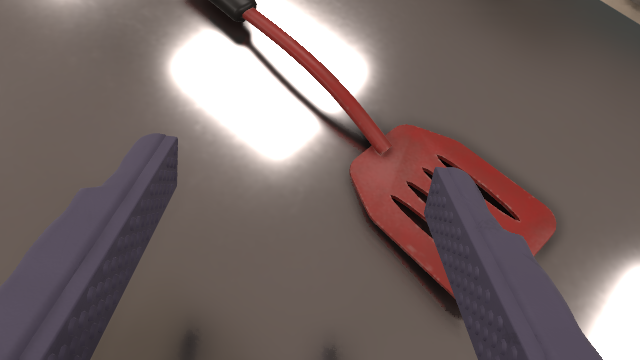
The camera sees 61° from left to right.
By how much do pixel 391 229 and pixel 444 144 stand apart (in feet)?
0.212

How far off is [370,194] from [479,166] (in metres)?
0.065

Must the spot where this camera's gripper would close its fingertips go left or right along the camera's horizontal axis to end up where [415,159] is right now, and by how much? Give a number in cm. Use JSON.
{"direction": "right", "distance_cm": 5.6}

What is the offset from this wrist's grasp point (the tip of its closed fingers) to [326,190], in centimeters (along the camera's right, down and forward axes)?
(0.8, 0.7, 11.6)

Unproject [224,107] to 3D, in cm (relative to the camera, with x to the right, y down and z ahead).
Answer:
(-5.2, -4.0, 30.0)

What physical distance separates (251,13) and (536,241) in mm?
200

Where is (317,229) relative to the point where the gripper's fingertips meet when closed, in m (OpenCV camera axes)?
(0.003, 0.026, 0.104)

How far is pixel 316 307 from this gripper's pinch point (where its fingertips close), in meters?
0.104

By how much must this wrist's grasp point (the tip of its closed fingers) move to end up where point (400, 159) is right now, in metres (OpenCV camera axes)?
(0.048, -0.010, 0.128)

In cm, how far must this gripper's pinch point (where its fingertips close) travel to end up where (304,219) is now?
10.8

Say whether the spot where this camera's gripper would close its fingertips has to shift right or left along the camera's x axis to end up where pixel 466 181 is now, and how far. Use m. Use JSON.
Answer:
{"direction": "right", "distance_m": 0.047}

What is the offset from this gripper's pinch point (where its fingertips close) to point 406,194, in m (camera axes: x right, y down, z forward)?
(0.049, 0.009, 0.116)

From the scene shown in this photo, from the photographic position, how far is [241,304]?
248 millimetres

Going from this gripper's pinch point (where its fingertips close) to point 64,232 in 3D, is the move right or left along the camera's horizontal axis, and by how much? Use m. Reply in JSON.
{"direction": "left", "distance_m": 0.046}

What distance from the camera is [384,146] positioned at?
29.5 centimetres

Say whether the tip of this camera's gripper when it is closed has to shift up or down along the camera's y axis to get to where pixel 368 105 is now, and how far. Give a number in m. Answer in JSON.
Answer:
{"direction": "up", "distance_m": 0.042}

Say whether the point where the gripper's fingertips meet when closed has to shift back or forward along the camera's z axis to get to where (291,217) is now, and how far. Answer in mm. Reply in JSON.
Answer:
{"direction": "forward", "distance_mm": 106}

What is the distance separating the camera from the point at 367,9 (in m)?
0.356

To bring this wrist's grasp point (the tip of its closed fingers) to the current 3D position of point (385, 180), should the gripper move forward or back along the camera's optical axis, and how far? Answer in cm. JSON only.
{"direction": "forward", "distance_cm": 12.0}

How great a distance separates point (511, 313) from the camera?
10.5 cm
